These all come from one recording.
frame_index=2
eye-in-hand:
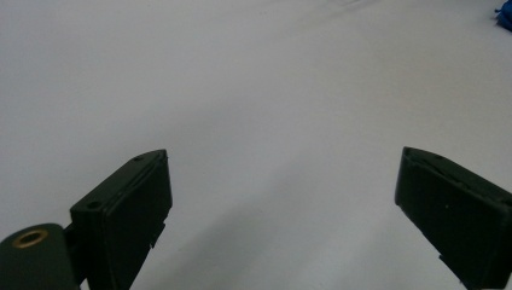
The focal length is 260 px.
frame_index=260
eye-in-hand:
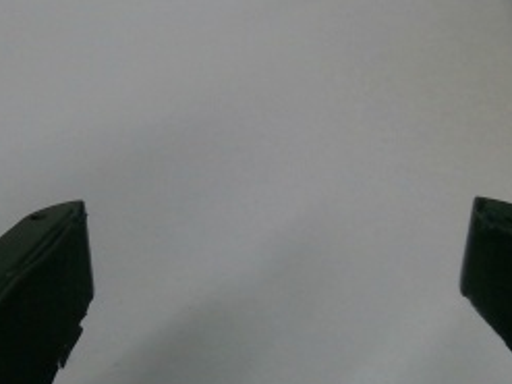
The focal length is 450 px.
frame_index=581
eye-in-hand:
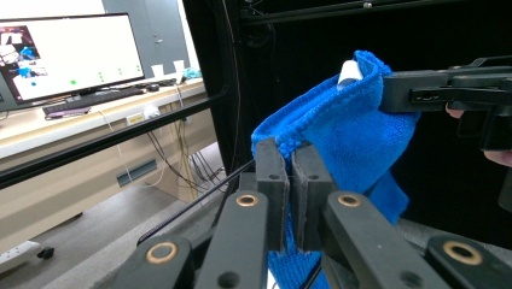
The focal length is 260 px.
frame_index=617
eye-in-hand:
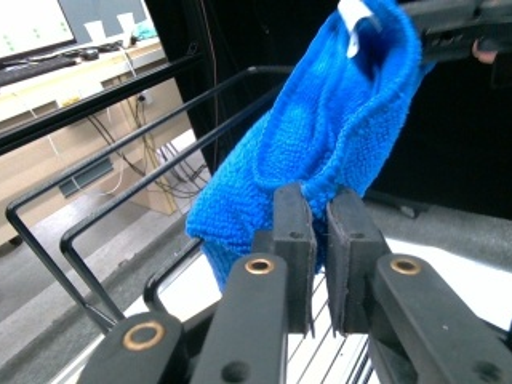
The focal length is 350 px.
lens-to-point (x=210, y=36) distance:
119.9 cm.
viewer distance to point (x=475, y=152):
104.3 cm.
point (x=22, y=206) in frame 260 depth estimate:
16.2 cm.
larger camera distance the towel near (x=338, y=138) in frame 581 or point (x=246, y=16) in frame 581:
Point (x=246, y=16) in frame 581.
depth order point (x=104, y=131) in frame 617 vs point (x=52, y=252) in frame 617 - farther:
Point (x=52, y=252) in frame 617.
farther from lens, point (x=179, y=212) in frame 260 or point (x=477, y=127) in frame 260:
Point (x=477, y=127) in frame 260.
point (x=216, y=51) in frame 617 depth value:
124.0 cm.
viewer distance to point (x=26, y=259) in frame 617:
162.7 cm.
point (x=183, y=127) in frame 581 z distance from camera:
147.6 cm.
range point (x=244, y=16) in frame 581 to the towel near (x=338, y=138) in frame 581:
120.5 cm.
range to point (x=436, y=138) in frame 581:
98.3 cm.
